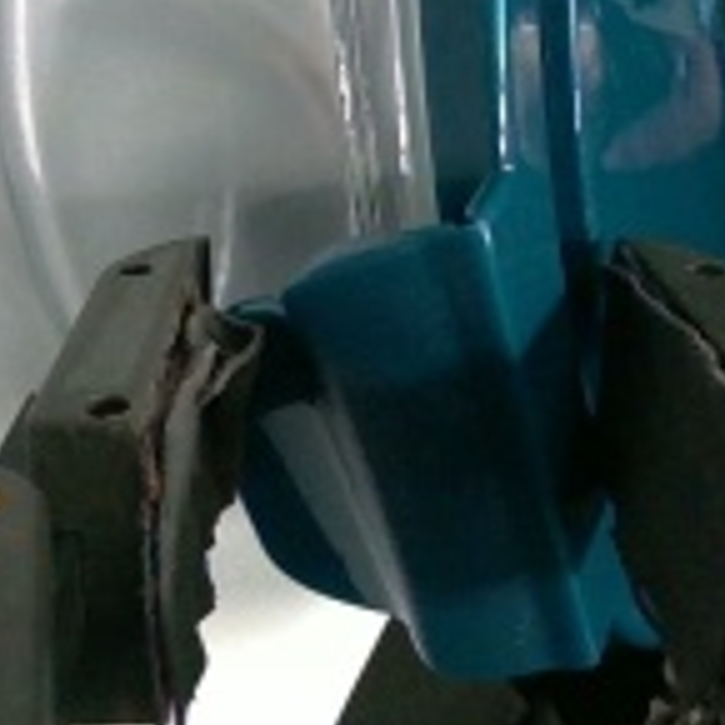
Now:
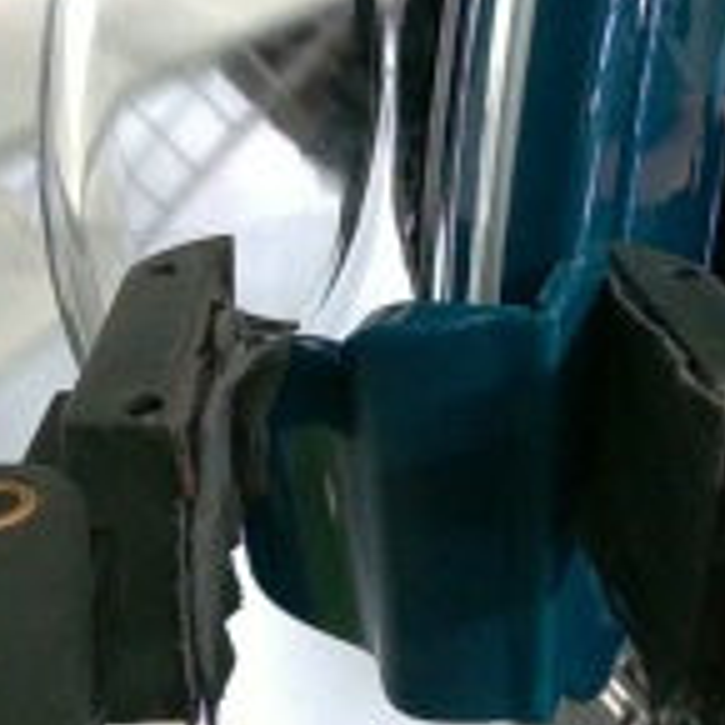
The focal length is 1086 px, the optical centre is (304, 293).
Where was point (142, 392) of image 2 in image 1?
on the gripper
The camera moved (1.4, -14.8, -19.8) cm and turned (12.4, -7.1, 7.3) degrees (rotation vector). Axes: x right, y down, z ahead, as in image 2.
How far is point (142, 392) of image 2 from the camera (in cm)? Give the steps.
Match in image 1: it moves with the camera, so can't triangulate
Depth ≈ 8.0 cm
